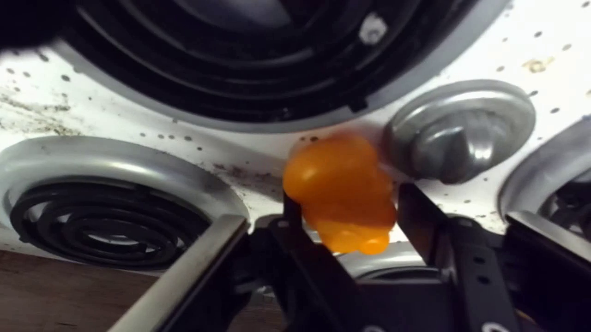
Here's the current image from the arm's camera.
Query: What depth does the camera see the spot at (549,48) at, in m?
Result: Its depth is about 0.101 m.
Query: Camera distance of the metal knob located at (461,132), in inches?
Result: Around 4.6 in.
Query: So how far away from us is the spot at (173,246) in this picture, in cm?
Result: Approximately 18.6 cm.
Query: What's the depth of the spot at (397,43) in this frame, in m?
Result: Roughly 0.085 m from the viewpoint.
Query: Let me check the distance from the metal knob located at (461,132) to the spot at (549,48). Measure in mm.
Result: Somewhere around 34 mm.
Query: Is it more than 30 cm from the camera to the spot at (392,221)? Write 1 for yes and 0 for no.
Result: 0
